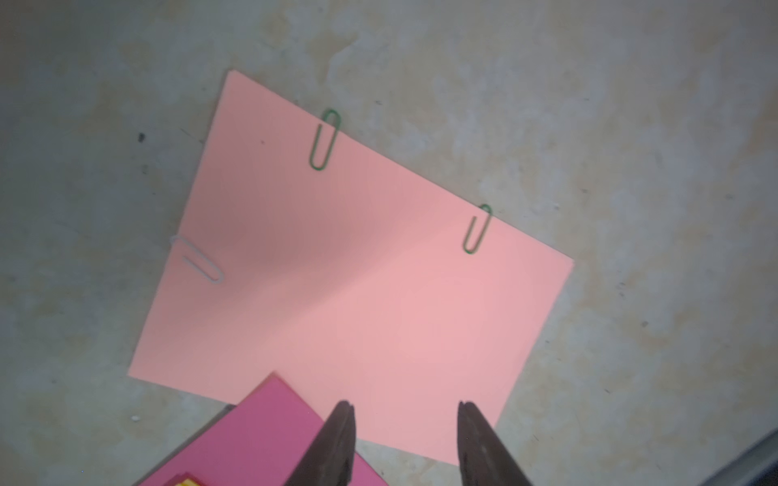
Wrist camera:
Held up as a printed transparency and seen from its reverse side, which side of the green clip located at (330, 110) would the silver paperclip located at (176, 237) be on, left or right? right
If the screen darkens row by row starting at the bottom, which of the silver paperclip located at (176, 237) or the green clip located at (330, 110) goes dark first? the silver paperclip
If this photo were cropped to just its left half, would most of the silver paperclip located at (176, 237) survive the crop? yes
